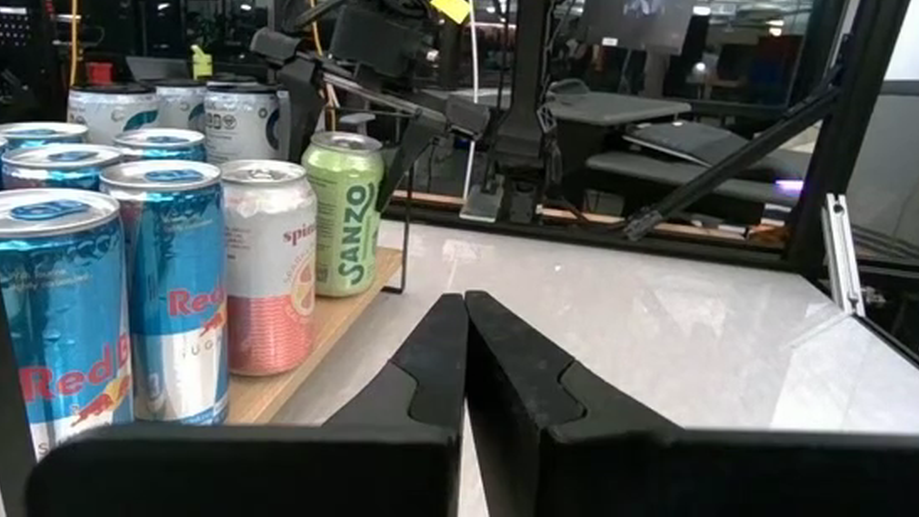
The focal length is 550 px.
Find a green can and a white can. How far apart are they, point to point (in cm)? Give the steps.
Green can: at (344, 160), depth ~ 39.3 cm
White can: at (270, 197), depth ~ 29.1 cm
Difference in the image plane ~ 4.2 cm
Depth difference = 39.3 - 29.1 = 10.2 cm
Straight-line distance = sqrt(difference in the image plane**2 + depth difference**2) = sqrt(4.2**2 + 10.2**2) = 11.0 cm
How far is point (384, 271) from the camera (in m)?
0.49
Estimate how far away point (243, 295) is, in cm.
30.0
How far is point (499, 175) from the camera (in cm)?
77.9
